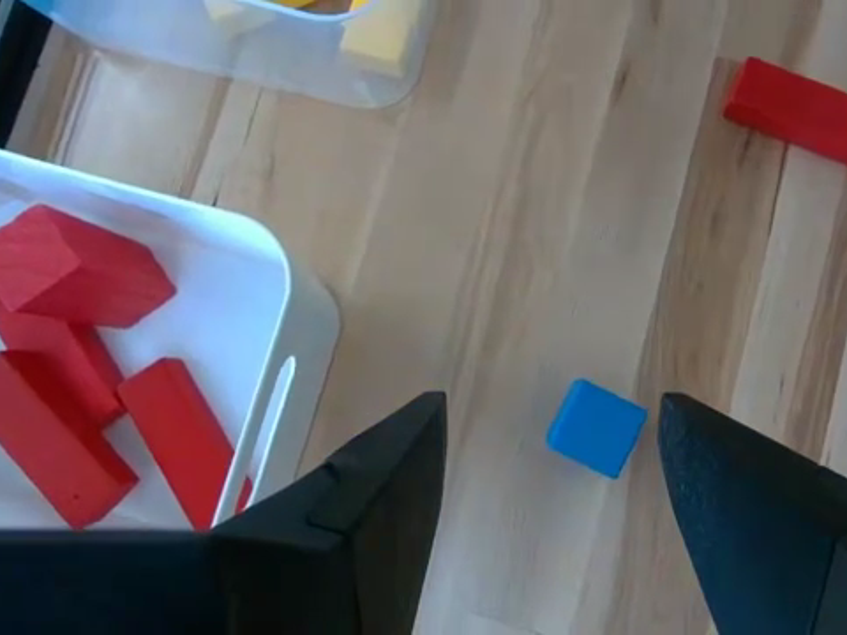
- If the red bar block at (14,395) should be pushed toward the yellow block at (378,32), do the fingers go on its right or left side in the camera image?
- Left
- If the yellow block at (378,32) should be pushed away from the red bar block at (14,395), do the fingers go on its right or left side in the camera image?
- Left
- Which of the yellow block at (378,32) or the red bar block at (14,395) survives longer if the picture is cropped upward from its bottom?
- The yellow block
